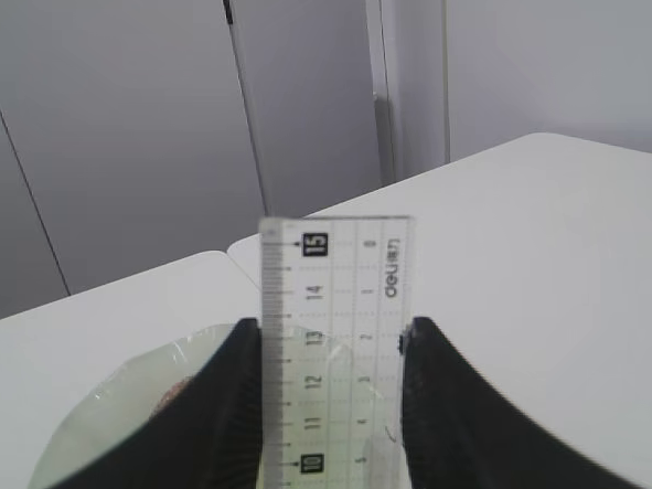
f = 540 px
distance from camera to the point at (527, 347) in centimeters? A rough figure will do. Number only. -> 47
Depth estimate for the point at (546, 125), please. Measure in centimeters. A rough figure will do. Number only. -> 100
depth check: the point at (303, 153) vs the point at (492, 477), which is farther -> point at (303, 153)
